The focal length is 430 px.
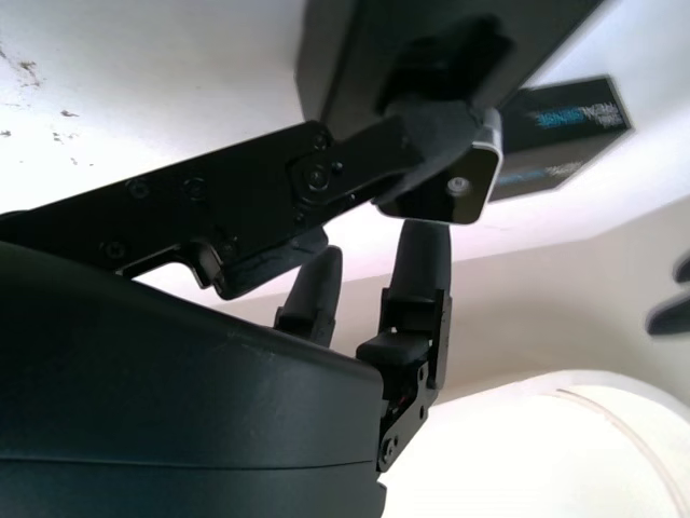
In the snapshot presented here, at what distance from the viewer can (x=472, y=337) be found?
1.050 meters

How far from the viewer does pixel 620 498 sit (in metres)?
0.984

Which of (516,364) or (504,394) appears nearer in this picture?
(504,394)

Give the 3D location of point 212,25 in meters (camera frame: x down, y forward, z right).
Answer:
(-0.087, 0.156, -0.052)

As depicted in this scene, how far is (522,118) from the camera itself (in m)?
0.248

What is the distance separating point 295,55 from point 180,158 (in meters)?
0.096

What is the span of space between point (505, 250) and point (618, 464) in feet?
2.125

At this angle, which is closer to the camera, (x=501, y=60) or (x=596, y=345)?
(x=501, y=60)

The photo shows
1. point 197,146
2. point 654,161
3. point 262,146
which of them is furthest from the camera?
point 654,161

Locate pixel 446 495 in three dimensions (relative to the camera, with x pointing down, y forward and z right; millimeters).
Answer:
(470, 839, 185)

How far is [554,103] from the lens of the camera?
9.86 inches

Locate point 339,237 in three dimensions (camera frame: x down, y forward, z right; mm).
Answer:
(-24, 459, -16)

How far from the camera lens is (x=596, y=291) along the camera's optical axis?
44.72 inches

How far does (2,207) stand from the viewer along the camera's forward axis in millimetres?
242

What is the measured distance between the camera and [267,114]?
0.715 feet

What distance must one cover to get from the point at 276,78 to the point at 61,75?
0.276 feet

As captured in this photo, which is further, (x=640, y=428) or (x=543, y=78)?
(x=640, y=428)

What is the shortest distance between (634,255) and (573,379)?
1.728 feet

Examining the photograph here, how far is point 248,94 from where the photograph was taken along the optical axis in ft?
0.650

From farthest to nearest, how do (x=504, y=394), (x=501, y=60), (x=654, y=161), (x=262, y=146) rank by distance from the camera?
(x=504, y=394), (x=654, y=161), (x=501, y=60), (x=262, y=146)

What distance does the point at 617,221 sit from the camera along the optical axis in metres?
0.776

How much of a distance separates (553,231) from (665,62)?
0.496 metres

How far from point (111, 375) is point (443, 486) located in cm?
92.0
